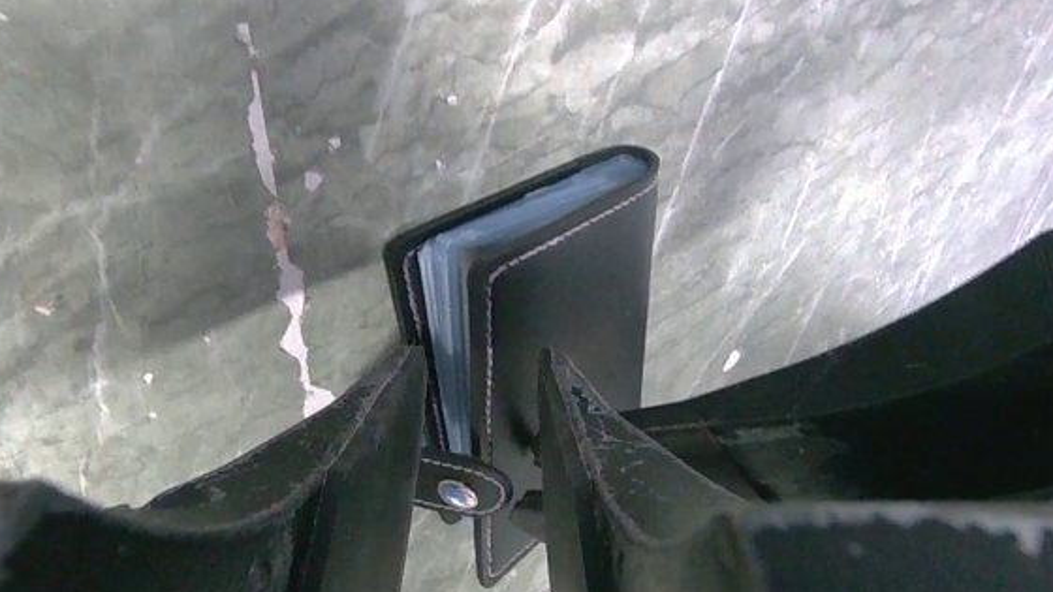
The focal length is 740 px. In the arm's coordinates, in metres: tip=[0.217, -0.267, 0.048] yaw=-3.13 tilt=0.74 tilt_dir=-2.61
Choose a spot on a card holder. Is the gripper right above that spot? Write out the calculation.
Card holder: pixel (538, 265)
Where the gripper would land: (465, 328)
Offset right in the image ≈ 0.020 m
Offset up in the image ≈ 0.009 m
Image right, in the arm's axes = (cos(yaw), sin(yaw)) = (cos(-3.13), sin(-3.13)) = (-1.000, -0.012)
Image up, in the arm's axes = (-sin(yaw), cos(yaw)) = (0.012, -1.000)
Move = offset right · image right + offset up · image up = 0.020 · (-1.000, -0.012) + 0.009 · (0.012, -1.000) = (-0.020, -0.009) m
New position = tip + move = (0.217, -0.267) + (-0.020, -0.009) = (0.197, -0.276) m
Length of the move = √((-0.020)² + (-0.009)²) = 0.022 m
Lined up (within 0.02 m)? 0.022 ≥ 0.02, so no
